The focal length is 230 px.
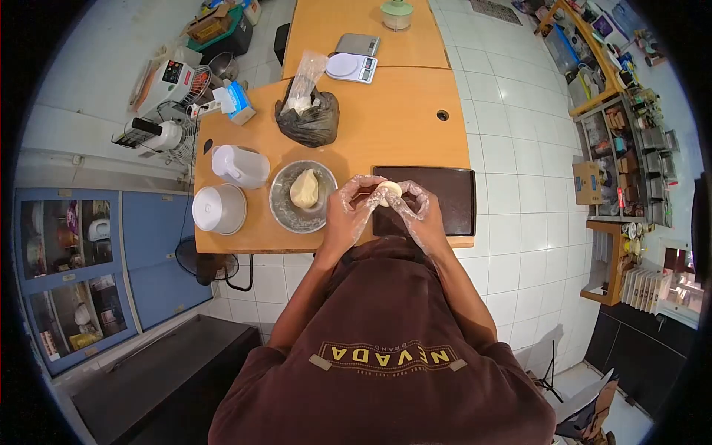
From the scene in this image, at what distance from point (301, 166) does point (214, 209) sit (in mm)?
358

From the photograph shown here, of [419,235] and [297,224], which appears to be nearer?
[419,235]

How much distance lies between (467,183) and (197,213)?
3.332ft

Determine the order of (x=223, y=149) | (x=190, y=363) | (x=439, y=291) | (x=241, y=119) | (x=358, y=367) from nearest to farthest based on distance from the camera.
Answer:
(x=358, y=367), (x=439, y=291), (x=223, y=149), (x=241, y=119), (x=190, y=363)

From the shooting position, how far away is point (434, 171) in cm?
76.9

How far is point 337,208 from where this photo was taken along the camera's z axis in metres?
0.349

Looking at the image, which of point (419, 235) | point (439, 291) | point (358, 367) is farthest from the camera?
point (439, 291)

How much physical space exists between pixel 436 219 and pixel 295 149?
25.33 inches

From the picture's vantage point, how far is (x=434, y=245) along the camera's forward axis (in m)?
0.351

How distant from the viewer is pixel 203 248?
85.2 cm

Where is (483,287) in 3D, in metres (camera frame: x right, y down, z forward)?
(0.885, 0.411, 1.446)

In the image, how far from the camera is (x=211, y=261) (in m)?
1.360

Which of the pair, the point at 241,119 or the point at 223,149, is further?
the point at 241,119

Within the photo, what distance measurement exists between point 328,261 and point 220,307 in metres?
1.758

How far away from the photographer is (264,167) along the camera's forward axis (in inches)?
30.29

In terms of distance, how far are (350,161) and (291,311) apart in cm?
58.4

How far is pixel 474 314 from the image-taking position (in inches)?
14.48

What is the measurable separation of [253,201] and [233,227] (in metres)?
0.140

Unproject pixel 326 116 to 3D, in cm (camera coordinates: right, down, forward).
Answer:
(-11.3, -38.2, 68.9)

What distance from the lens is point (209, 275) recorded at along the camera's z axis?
134.6 centimetres

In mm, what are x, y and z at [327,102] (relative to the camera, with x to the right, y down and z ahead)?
(-109, -428, 673)

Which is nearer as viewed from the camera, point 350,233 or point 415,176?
point 350,233

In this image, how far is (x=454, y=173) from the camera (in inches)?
29.85
